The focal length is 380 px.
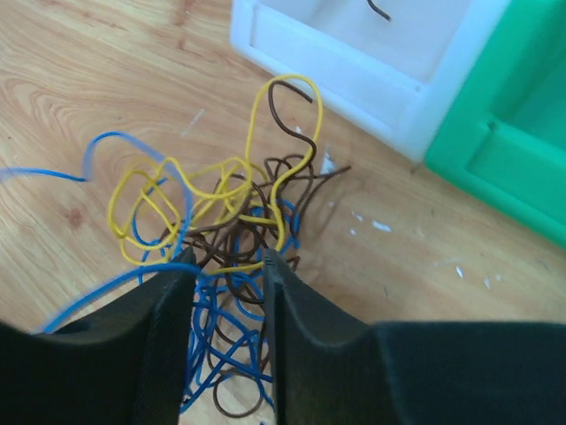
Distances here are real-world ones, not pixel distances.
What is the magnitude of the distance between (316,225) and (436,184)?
5.9 cm

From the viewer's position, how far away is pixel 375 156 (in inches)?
7.78

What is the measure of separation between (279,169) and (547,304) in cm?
13.2

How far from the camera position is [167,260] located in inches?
8.41

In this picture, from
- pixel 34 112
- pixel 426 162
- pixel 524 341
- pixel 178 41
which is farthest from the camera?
pixel 34 112

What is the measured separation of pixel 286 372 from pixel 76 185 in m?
0.228

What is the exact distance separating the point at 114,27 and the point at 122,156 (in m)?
0.118

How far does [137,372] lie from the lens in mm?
73

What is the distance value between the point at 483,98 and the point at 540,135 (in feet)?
0.202

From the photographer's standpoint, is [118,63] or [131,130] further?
[118,63]

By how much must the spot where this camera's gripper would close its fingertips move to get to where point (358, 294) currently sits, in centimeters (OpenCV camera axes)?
(5.6, 2.0, 3.4)

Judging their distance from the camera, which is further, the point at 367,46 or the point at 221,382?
the point at 367,46

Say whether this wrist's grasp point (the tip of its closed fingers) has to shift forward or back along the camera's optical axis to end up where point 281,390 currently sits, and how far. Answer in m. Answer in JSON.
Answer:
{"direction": "back", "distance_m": 0.044}

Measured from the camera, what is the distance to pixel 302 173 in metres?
0.207

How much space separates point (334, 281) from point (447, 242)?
5.3 centimetres

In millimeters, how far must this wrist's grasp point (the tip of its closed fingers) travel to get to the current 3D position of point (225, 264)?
53

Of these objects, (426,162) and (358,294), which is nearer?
(426,162)

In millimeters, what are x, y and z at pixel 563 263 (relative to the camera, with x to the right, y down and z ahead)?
(112, 20, 163)

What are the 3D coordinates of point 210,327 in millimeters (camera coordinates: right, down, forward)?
(-38, 59, 194)

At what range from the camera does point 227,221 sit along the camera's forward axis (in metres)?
0.203

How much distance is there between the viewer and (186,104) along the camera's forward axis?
24.5 centimetres

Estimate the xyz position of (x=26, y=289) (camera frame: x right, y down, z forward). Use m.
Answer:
(-0.176, 0.053, 0.244)

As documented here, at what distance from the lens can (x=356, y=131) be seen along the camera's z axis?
20.4cm

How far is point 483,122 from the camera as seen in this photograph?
0.451 feet

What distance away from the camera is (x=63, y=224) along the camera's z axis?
0.250 metres

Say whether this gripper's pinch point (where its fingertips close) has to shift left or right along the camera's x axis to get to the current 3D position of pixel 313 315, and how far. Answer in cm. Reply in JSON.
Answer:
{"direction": "right", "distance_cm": 2.7}

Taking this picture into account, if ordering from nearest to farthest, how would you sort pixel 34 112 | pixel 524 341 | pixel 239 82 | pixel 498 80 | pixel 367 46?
1. pixel 524 341
2. pixel 498 80
3. pixel 367 46
4. pixel 239 82
5. pixel 34 112
